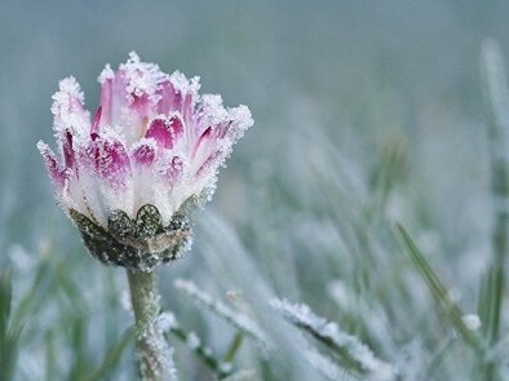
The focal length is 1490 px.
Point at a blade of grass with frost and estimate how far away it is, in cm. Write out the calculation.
Position in the image: (498, 172)
Opposite edges: (492, 342), (495, 43)
Span in pixels = √((495 − 492)² + (342 − 43)²) = 299 px
Physical span ≈ 2.7 cm
Distance from the camera = focal length × physical span ÷ span in pixels = 1490 × 2.7 ÷ 299 = 13.5 cm
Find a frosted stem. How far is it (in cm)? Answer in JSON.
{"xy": [155, 354], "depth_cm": 9.6}
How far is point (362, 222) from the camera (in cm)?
13.7
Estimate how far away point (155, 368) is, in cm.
9.7
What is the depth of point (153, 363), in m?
0.10
